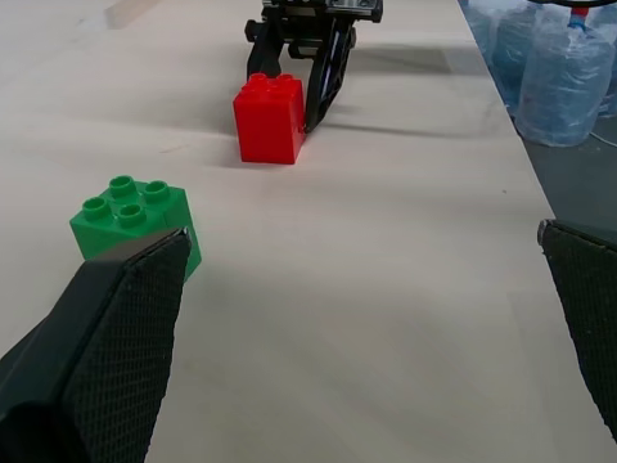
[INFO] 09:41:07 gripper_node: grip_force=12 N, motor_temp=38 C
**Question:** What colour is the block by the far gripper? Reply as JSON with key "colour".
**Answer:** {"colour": "red"}

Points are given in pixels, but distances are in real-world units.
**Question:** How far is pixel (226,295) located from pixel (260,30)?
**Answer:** Roughly 202 millimetres

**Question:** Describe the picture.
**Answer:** Two toy building blocks, one green and one red, sit on a pale tabletop, with a black gripper beside the red one and dark gripper fingers at the photo's edges.

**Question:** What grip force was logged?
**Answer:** 12 N

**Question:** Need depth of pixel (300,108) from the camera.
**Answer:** Roughly 275 millimetres

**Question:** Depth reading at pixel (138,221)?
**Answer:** Roughly 179 millimetres

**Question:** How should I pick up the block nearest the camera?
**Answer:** Grip it gently by opposite sides.

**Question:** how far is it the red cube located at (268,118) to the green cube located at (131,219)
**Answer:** Roughly 108 millimetres

